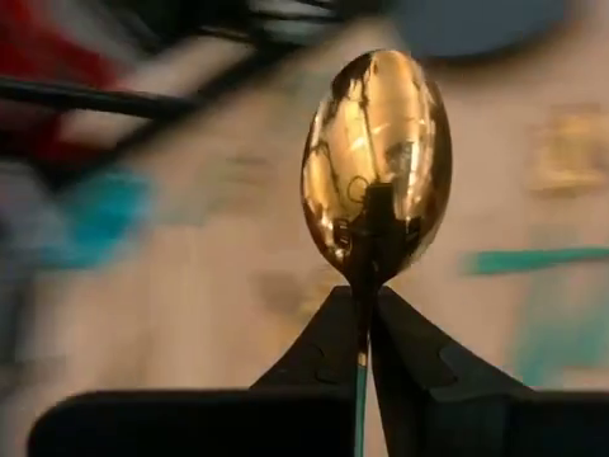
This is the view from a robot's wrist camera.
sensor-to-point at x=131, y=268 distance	0.496 m
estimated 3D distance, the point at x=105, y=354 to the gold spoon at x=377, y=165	0.442 m
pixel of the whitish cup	no whitish cup in this image
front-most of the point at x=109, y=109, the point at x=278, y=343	the point at x=278, y=343
